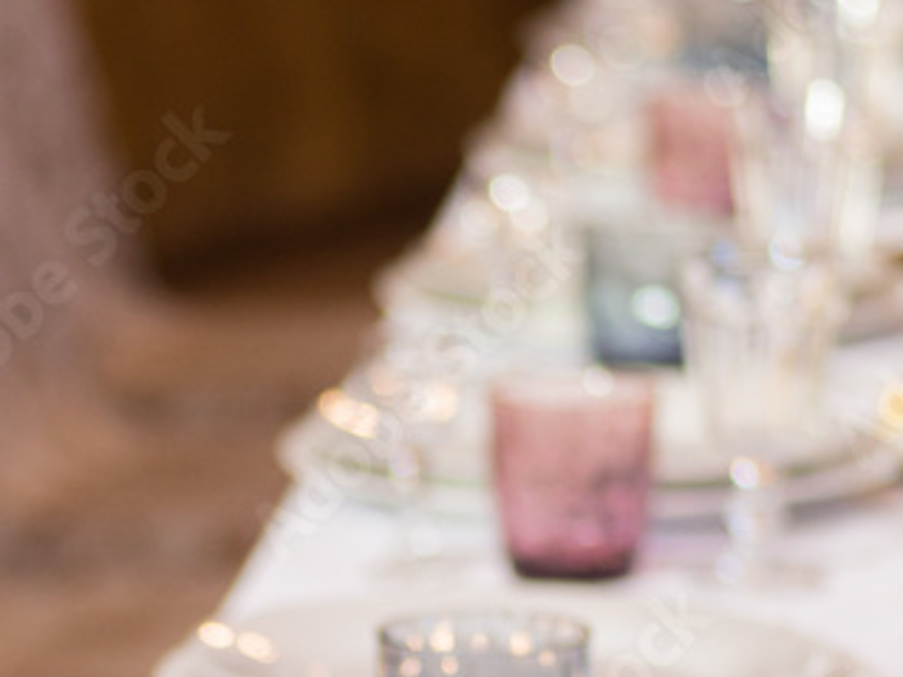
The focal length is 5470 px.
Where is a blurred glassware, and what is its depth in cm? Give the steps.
Position in the image: (760, 386)
Edge pixels: (760, 250), (760, 587)
Size in the image = 587 − 250 = 337 px
Actual size ≈ 15.1 cm
Depth = focal length × actual size / size in the image = 5470 × 15.1 / 337 = 245.1 cm
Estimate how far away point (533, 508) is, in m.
2.333
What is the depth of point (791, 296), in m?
2.457
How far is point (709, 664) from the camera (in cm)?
214.3
